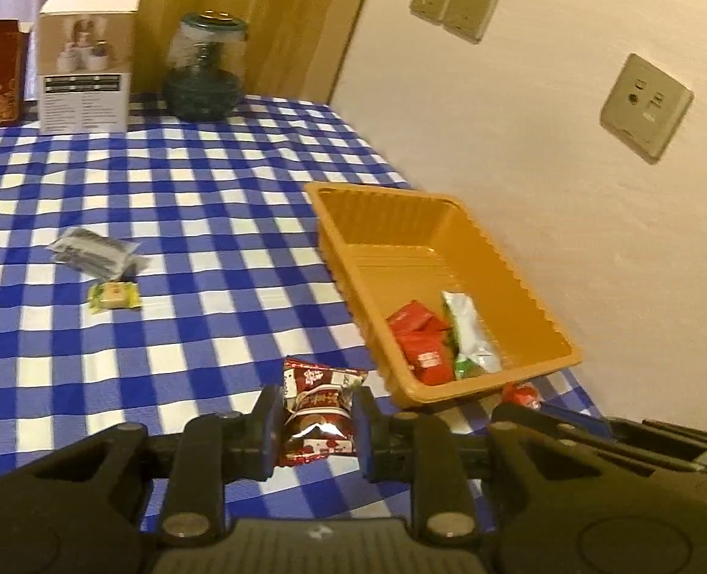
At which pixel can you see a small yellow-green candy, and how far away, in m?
(115, 296), 0.350 m

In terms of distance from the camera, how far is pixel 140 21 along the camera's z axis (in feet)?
1.90

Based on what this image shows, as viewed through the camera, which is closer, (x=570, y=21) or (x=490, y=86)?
(x=570, y=21)

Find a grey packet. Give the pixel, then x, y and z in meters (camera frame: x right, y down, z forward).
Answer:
[98,251], at (-0.232, -0.033, 0.366)

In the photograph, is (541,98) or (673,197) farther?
(541,98)

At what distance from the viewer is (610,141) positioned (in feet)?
1.38

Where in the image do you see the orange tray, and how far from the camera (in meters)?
(531,290), 0.466 meters

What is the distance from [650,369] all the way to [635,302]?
0.244 ft

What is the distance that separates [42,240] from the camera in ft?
1.24

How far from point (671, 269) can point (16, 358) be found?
607 millimetres

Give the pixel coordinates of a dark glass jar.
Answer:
(207, 66)

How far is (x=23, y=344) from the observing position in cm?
29.3

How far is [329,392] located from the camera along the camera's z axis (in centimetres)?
14.7

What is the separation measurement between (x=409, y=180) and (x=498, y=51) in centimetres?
26.0

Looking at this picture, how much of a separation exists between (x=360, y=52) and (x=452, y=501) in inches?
33.63

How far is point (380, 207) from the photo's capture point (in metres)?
0.52

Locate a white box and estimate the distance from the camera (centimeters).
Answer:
[86,66], 47.4 centimeters

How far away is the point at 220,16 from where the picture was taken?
56.8cm

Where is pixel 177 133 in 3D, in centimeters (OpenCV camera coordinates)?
(-25.8, -22.9, 60.6)

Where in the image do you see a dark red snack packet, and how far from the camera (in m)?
(318, 412), 0.138 m

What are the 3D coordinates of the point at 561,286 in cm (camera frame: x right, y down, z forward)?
(25.0, 0.0, 50.1)

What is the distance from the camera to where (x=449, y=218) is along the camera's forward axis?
0.56m
